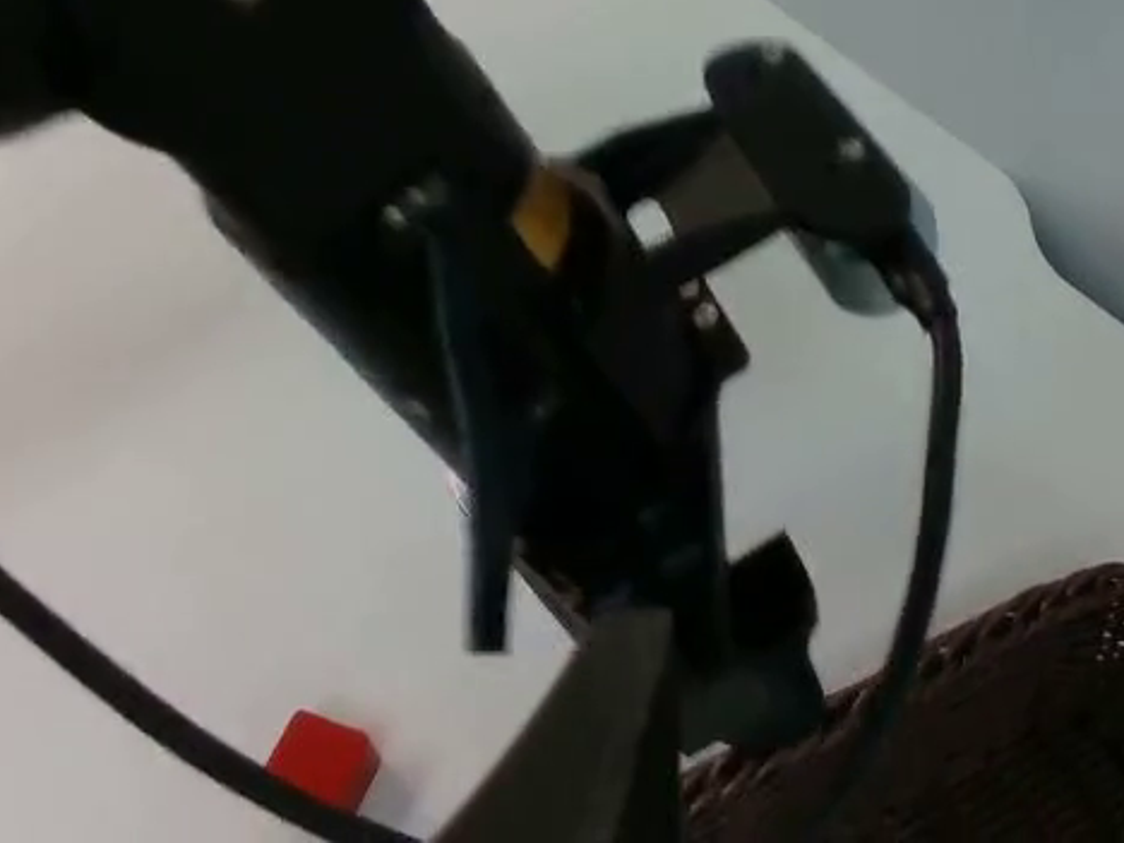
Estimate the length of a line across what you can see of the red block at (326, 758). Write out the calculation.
Actual size ≈ 3.5 cm
Endpoints: (281, 736), (371, 781)
Apparent size = sqrt((371 - 281)^2 + (781 - 736)^2) = 101 px
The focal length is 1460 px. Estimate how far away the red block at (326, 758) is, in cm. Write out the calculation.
Distance = focal length * actual size / apparent size = 1460 * 3.5 / 101 = 50.6 cm
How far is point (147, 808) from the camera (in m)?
0.53
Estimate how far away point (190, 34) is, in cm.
22.1
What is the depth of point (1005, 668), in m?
0.52
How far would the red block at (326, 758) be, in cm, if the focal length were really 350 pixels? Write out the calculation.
Distance = focal length * actual size / apparent size = 350 * 3.5 / 101 = 12.1 cm
